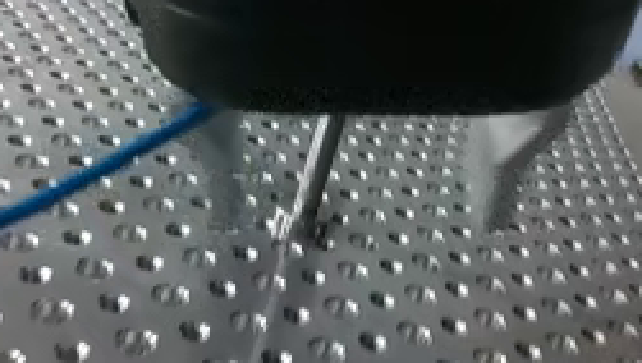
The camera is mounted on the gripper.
**Question:** What's the depth to the spot at pixel (269, 198)?
**Answer:** About 0.249 m.

**Question:** Can you estimate how far the thin post @ (315, 167) is from the spot at pixel (277, 159)?
**Answer:** About 0.052 m.

**Question:** If I'm looking through this camera, how far away is the spot at pixel (584, 269)?
**Answer:** About 0.264 m.

